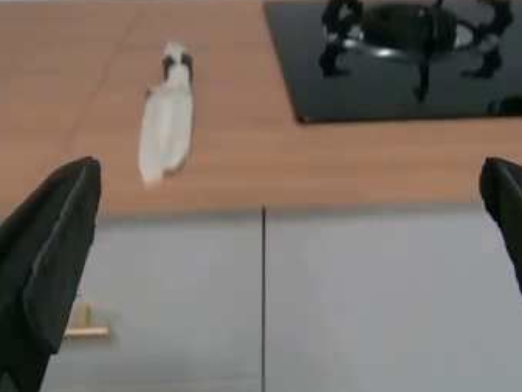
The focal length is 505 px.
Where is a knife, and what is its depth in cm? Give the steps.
Location: (166, 130)
Opposite edges: (144, 111), (193, 117)
Size in the image = sqrt((193 - 144)^2 + (117 - 111)^2) = 49 px
True size ≈ 3.8 cm
Distance = focal length * true size / size in the image = 505 * 3.8 / 49 = 39.2 cm
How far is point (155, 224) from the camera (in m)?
0.40
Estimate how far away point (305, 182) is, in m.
0.36
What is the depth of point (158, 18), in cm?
60.5
